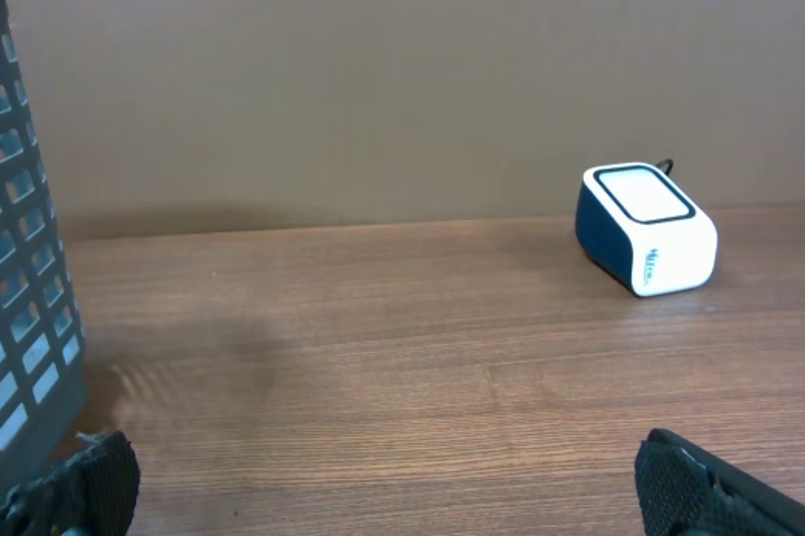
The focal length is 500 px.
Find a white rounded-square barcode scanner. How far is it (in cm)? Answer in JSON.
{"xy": [647, 237], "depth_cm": 43.6}
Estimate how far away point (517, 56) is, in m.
0.536
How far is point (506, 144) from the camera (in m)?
0.586
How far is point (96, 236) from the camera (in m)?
0.626
